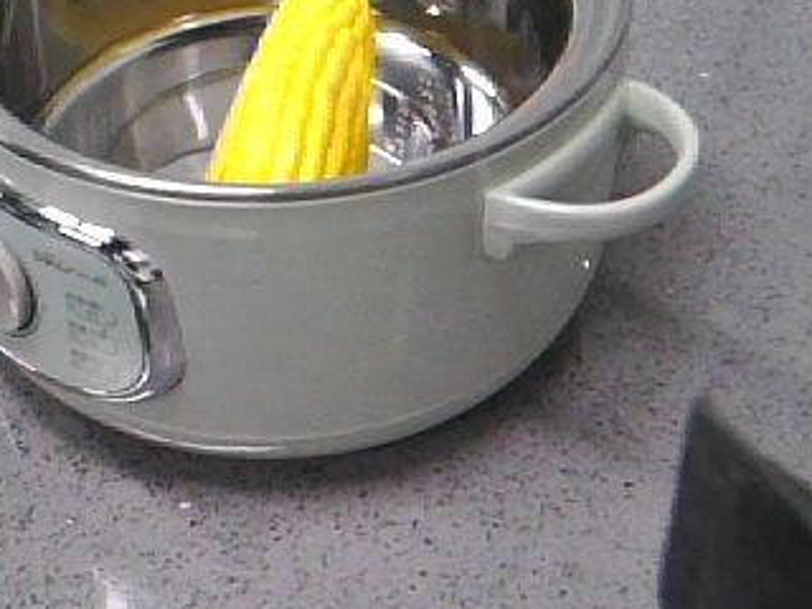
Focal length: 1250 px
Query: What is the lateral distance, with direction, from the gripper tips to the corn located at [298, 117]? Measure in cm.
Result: Roughly 0.8 cm right.
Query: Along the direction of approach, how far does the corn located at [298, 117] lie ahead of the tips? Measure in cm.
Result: 30.6 cm along the approach axis.
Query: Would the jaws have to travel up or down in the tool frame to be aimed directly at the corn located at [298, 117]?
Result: It's down.
